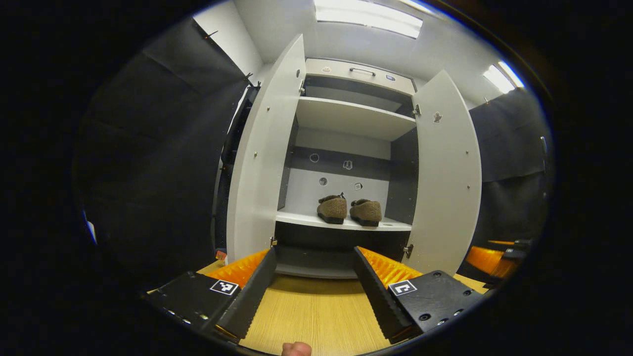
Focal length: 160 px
Depth-wise, of the spot at (362, 272) and the spot at (392, 154), the nearer is the spot at (362, 272).
Measured from the camera, the spot at (338, 103) is 465 millimeters away.
Of the spot at (419, 125) and the spot at (295, 64), the camera is farther from the spot at (419, 125).
Relative to the camera, the spot at (291, 178) sits at a depth of 707 millimeters.
